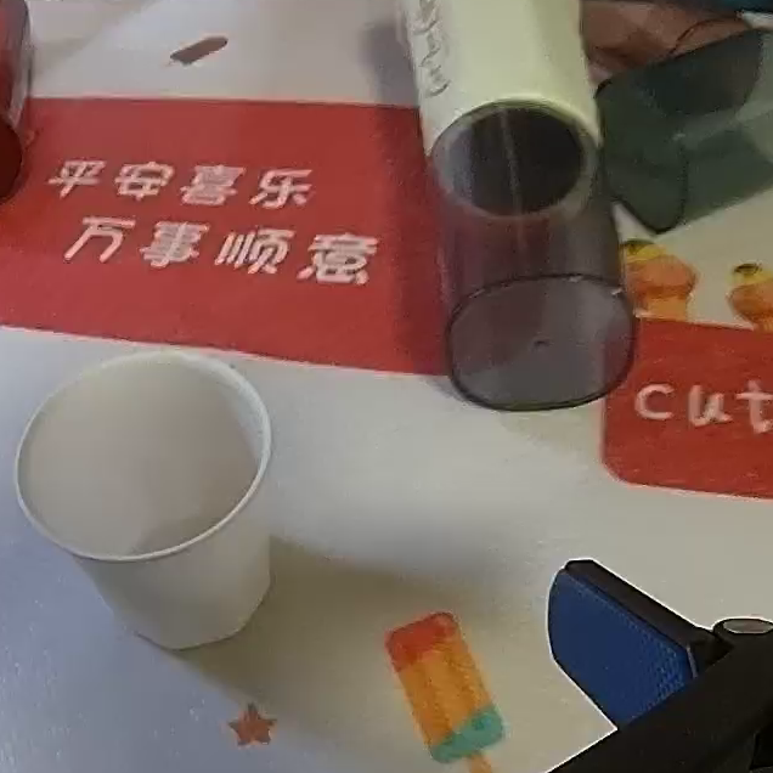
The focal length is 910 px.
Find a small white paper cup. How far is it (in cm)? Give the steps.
Pixel: (145, 462)
Edge pixels: (141, 634), (144, 352)
Size in the image = √((144 - 141)² + (634 - 352)²) = 282 px
True size ≈ 7.7 cm
Depth = focal length × true size / size in the image = 910 × 7.7 / 282 = 24.8 cm
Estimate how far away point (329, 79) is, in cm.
46.8
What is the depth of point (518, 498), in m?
0.270
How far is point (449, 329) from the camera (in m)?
0.272
